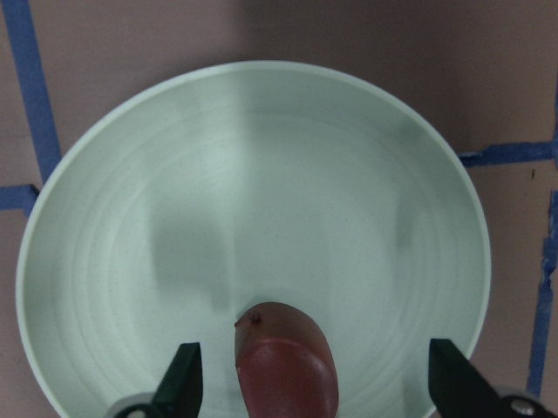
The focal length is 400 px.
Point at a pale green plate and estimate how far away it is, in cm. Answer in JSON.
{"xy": [261, 175], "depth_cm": 17.9}
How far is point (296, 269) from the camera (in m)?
0.19
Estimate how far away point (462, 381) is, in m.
0.12
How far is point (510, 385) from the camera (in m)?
0.23
